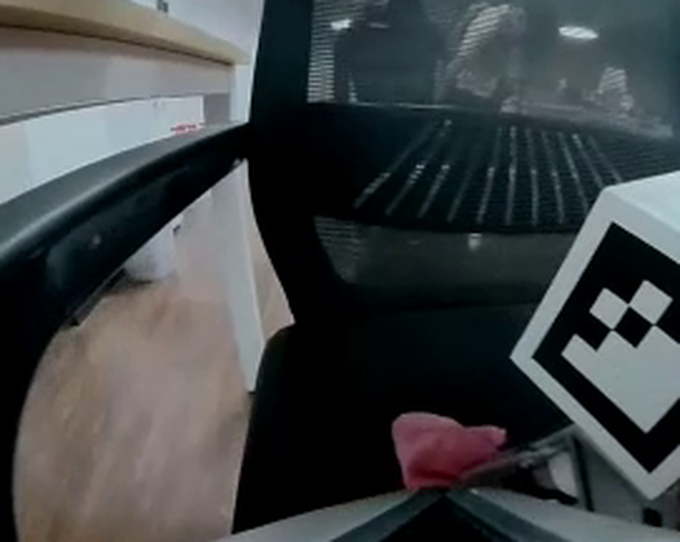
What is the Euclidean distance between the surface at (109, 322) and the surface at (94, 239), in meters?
1.42 meters.
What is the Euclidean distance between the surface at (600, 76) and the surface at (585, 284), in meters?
0.37 meters.
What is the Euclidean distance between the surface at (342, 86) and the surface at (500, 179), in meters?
0.17 meters.
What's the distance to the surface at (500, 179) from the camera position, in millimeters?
347 millimeters.
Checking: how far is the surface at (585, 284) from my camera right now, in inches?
4 inches.
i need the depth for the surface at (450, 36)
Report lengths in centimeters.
32 centimeters.
